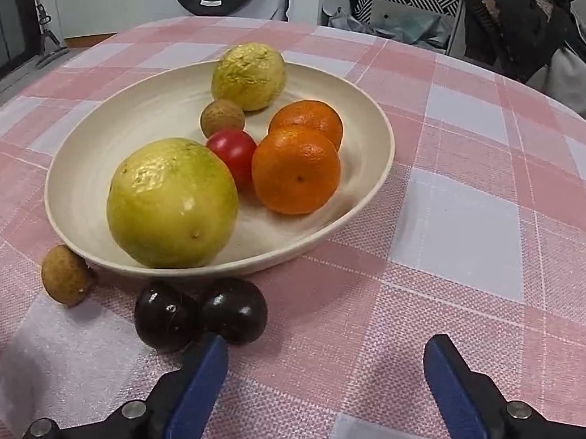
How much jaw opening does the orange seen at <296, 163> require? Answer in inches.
1.6 in wide.
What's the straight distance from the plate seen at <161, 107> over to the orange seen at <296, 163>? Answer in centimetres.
I'd say 15.0 cm.
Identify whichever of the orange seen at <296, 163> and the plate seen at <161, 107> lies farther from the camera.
The plate is the farther one.
